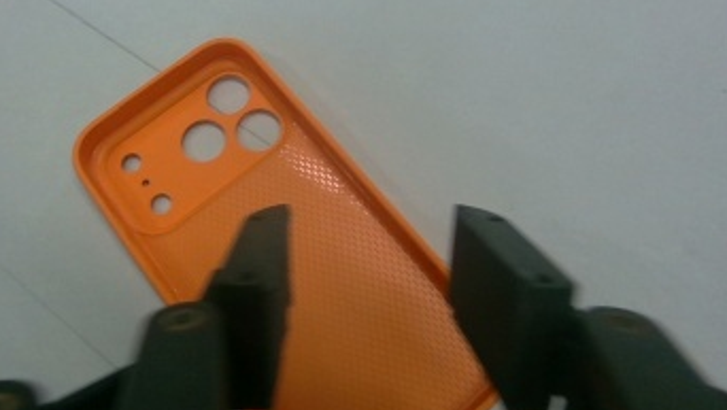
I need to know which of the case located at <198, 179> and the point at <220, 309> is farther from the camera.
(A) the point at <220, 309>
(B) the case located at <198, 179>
B
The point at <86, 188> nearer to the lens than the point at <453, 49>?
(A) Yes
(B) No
A
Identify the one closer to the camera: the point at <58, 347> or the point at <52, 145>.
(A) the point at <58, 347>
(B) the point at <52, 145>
A
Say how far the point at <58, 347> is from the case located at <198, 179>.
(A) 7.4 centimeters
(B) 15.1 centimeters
A
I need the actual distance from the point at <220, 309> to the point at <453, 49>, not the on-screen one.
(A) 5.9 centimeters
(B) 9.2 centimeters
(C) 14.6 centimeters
C
